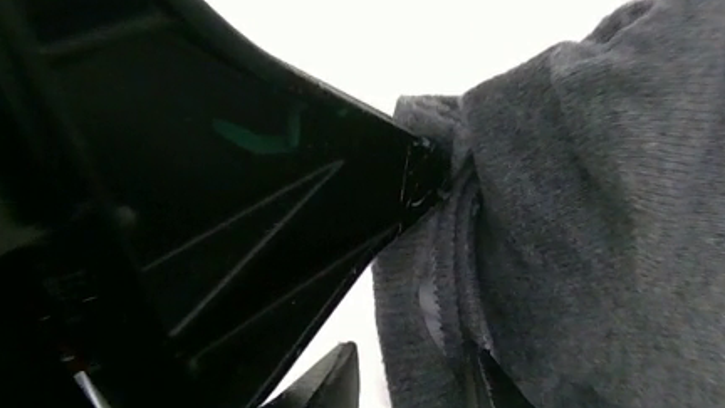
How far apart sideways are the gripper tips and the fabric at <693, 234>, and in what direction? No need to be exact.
Right 5 cm
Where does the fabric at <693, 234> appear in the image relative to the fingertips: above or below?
Above
